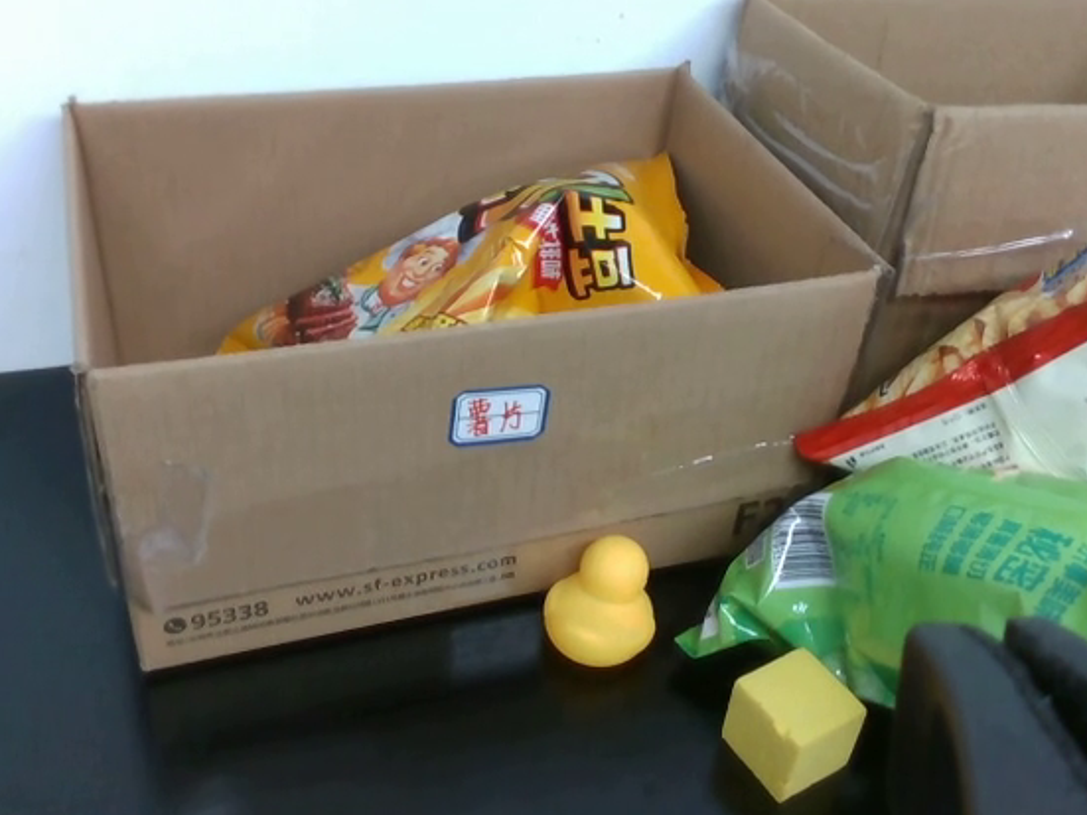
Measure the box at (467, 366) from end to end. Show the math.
Actual size: about 30.8 cm
Edges: (79, 388), (859, 345)
Size in pixels = sqrt((859 - 79)^2 + (388 - 345)^2) = 781 px
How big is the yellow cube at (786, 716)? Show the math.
Actual size: about 4.9 cm
Edges: (748, 673), (835, 770)
Size in pixels = sqrt((835 - 748)^2 + (770 - 673)^2) = 130 px
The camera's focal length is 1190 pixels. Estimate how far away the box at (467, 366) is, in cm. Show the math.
Depth = focal length * actual size / size in pixels = 1190 * 30.8 / 781 = 46.9 cm
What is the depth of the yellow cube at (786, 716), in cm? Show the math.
Depth = focal length * actual size / size in pixels = 1190 * 4.9 / 130 = 44.9 cm
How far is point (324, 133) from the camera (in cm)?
59.4
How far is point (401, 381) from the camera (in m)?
0.432
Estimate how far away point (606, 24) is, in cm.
62.9
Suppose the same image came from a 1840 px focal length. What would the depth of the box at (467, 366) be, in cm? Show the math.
Depth = focal length * actual size / size in pixels = 1840 * 30.8 / 781 = 72.6 cm
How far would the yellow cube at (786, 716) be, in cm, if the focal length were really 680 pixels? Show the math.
Depth = focal length * actual size / size in pixels = 680 * 4.9 / 130 = 25.6 cm
